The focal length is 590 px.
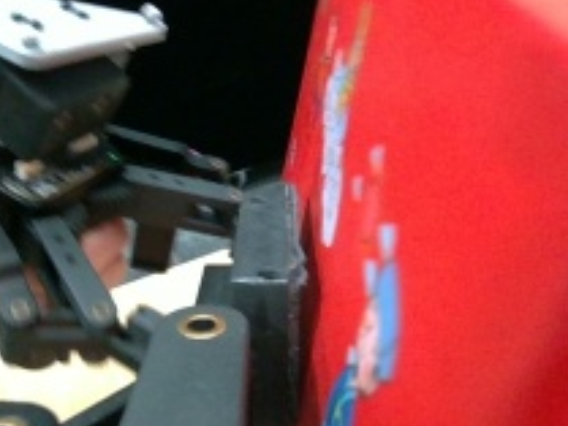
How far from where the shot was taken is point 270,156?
5.070 ft

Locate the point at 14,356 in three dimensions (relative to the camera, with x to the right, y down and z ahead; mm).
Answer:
(-77, 41, 169)

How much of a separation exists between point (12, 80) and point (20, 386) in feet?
0.855

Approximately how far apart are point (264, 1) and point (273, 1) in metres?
0.021

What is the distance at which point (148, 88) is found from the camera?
1254 mm

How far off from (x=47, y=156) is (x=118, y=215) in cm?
4.0

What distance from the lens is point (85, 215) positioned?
0.218 m

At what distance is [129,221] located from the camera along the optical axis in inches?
9.66

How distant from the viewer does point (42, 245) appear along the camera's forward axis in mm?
193

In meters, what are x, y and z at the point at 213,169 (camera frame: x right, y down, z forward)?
(-0.030, -0.019, 0.254)

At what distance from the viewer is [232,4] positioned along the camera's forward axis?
1249mm

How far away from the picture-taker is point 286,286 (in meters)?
0.094

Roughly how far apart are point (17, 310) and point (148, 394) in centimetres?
11.7

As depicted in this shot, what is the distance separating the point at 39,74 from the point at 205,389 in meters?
0.146

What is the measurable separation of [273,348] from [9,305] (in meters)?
0.107

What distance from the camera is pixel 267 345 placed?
96mm

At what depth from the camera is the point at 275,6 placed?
1302mm

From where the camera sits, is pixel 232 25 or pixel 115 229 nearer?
pixel 115 229

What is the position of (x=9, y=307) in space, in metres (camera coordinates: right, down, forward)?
(-0.079, 0.027, 0.170)
